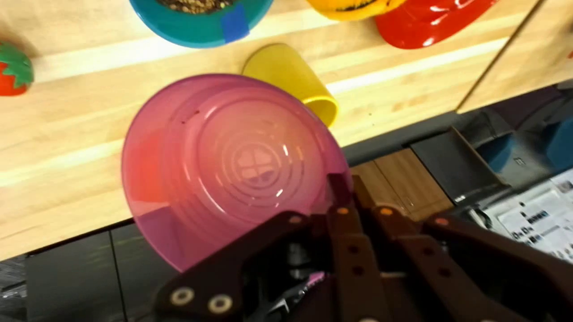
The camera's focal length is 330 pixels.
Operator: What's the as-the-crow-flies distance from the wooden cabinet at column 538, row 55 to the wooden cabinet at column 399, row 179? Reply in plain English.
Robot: Straight-line distance, the wooden cabinet at column 538, row 55 to the wooden cabinet at column 399, row 179: 1704 mm.
